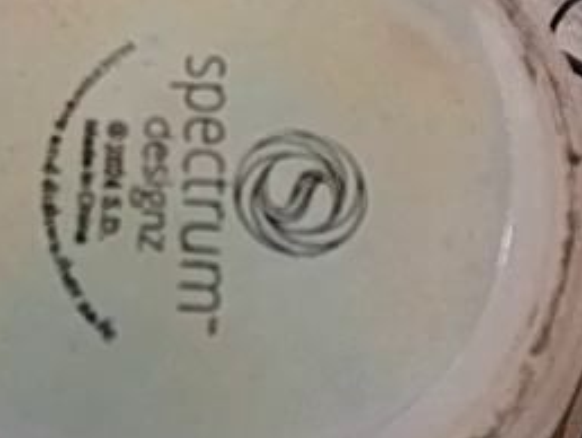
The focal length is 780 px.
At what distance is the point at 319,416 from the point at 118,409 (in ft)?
0.057

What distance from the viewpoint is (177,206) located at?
71mm

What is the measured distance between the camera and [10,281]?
6.6 cm

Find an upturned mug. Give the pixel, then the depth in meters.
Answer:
(192, 206), 0.071 meters

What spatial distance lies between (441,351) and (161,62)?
38 mm

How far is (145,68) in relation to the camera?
0.245 feet

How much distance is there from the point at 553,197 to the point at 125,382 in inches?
1.77

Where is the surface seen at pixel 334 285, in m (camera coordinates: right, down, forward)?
(0.004, 0.006, 0.070)

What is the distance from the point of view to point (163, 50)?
7.5 centimetres

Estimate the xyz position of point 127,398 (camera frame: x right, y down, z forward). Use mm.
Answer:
(-14, 15, 64)

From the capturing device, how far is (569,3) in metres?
0.281

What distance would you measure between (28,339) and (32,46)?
0.097ft

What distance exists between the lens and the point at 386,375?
0.224 ft

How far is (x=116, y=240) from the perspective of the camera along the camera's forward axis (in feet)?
0.227

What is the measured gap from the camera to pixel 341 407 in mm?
67
